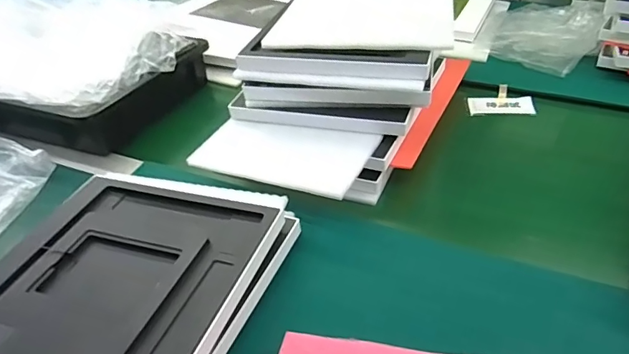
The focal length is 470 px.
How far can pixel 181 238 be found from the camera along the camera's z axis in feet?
1.659

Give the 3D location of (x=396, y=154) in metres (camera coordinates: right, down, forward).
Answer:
(0.111, -0.030, 0.613)

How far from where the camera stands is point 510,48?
2.765ft

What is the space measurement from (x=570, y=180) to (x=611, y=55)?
9.23 inches

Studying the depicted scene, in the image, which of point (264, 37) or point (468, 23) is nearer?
point (264, 37)

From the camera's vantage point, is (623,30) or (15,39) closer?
(623,30)

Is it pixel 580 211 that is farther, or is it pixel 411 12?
pixel 580 211

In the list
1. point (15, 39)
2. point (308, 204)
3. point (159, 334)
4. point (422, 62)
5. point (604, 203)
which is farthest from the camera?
point (15, 39)

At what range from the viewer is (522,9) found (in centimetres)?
101.3

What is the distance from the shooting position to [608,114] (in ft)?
2.422

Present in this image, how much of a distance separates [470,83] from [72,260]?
25.64 inches

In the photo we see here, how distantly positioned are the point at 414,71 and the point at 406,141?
109 mm

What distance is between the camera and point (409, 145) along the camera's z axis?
0.632 m

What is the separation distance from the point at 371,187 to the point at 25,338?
1.252ft

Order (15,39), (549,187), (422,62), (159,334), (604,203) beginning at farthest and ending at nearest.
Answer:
1. (15,39)
2. (549,187)
3. (604,203)
4. (422,62)
5. (159,334)

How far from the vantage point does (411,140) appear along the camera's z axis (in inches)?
25.31

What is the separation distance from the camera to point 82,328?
43.6 centimetres

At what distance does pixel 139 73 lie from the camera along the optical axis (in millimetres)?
763

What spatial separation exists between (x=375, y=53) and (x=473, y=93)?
27.2 centimetres

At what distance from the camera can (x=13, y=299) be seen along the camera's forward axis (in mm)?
473

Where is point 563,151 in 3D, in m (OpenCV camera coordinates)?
(0.455, -0.046, 0.798)

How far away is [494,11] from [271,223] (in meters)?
0.791

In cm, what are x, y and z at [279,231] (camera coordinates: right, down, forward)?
(-3.5, 6.0, 51.7)
